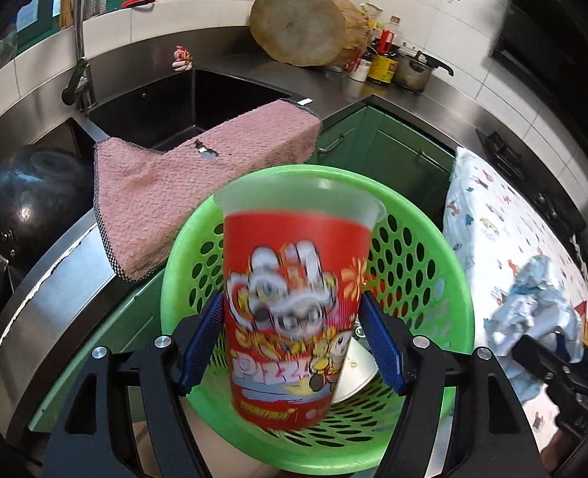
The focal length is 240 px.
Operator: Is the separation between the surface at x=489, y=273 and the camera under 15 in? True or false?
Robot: true
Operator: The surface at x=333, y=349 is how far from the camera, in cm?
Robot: 9.3
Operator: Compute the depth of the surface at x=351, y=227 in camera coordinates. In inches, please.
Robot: 3.9
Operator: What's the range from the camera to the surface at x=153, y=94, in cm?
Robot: 42.6
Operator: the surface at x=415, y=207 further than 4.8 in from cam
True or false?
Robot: true
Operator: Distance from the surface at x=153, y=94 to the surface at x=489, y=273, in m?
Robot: 0.748
